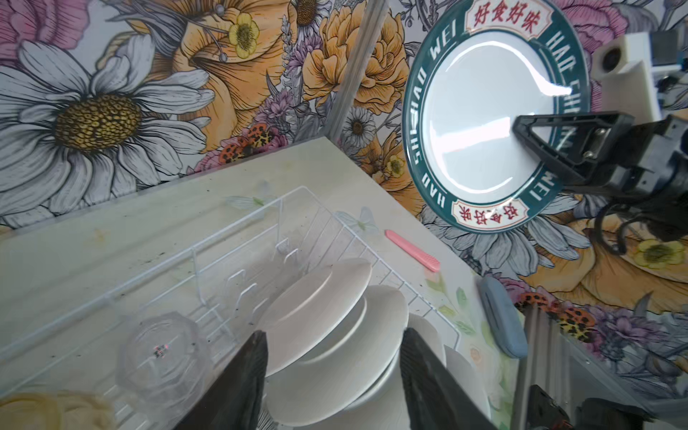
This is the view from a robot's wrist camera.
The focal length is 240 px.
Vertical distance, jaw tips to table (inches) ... 12.0
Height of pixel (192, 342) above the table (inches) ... 4.4
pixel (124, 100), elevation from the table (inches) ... 6.0
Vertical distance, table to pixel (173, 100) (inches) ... 5.7
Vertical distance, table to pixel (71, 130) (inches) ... 4.7
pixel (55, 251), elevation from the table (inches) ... 0.0
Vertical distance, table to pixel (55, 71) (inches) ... 7.7
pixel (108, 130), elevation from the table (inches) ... 4.4
